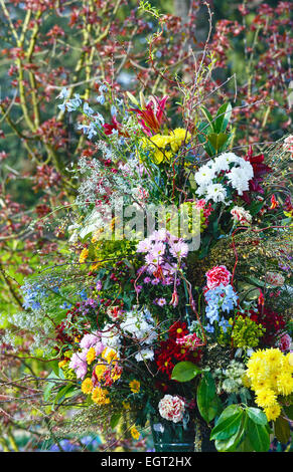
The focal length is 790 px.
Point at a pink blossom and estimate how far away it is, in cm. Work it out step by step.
Position in the image: (172, 408)
Edges: (163, 398), (181, 420)
Size in the image = sqrt((181 - 163)^2 + (420 - 398)^2) = 28 px
Physical size ≈ 6.6 cm
Depth = focal length * physical size / size in the image = 790 * 6.6 / 28 = 186.2 cm
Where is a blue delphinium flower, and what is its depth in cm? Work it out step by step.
Position in the image: (218, 304)
Edges: (210, 331), (226, 285)
Size in the image = sqrt((226 - 210)^2 + (331 - 285)^2) = 49 px
Physical size ≈ 11.4 cm
Depth = focal length * physical size / size in the image = 790 * 11.4 / 49 = 183.8 cm
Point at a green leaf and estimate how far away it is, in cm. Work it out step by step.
Position in the image: (207, 398)
Edges: (205, 372), (209, 421)
Size in the image = sqrt((209 - 205)^2 + (421 - 372)^2) = 49 px
Physical size ≈ 11.4 cm
Depth = focal length * physical size / size in the image = 790 * 11.4 / 49 = 183.8 cm
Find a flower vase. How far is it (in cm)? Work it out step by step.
Position in the image: (180, 436)
Edges: (151, 431), (212, 442)
Size in the image = sqrt((212 - 151)^2 + (442 - 431)^2) = 62 px
Physical size ≈ 15.2 cm
Depth = focal length * physical size / size in the image = 790 * 15.2 / 62 = 193.7 cm
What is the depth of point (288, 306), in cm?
196.0
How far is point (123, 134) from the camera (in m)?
2.111
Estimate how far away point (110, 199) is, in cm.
202.2
